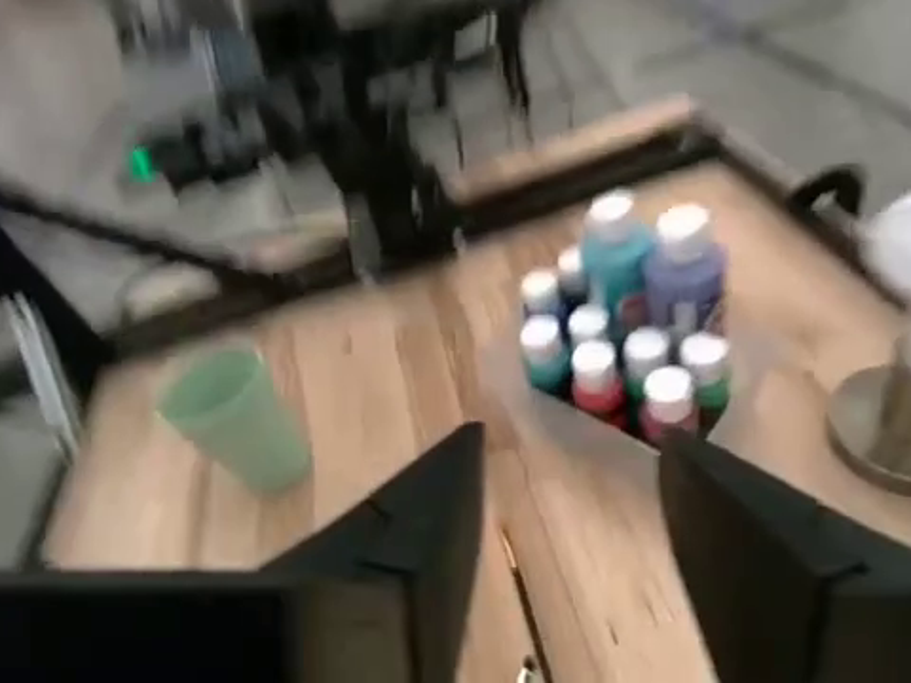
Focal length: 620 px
Question: Say whether the white cap at column 670, row 382 appears up or down from the teal bottle at column 619, row 243 in the image.
Answer: down

Question: Looking at the image, are the gripper's fingertips to the left or to the right of the white cap at column 670, row 382?
Answer: left

Question: If the gripper travels 40 cm the way it's pointing, do its fingertips pass the point level with the red paint bottle at column 598, row 395? True or false?
Answer: true

Question: Along the horizontal axis, does the gripper sit right of the red paint bottle at column 598, row 395? True or false?
Answer: false

Question: Does the claw lie to the right of the teal bottle at column 619, row 243 here? True or false?
Answer: false

Question: Compared to the teal bottle at column 619, row 243, which way vertically is the red paint bottle at column 598, row 395 in the image, down or up?
Answer: down

